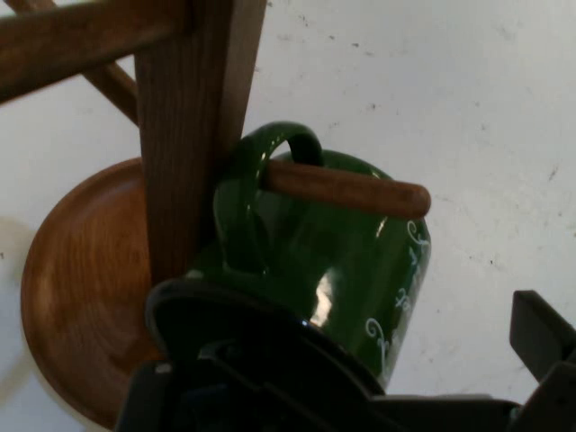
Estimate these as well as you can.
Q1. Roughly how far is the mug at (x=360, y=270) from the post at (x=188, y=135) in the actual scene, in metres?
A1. 0.070

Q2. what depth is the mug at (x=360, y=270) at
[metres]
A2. 0.171

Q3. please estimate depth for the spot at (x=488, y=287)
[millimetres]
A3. 327

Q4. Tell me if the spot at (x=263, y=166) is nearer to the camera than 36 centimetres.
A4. Yes

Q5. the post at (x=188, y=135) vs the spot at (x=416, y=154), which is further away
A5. spot at (x=416, y=154)

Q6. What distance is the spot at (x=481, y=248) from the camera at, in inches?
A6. 13.3

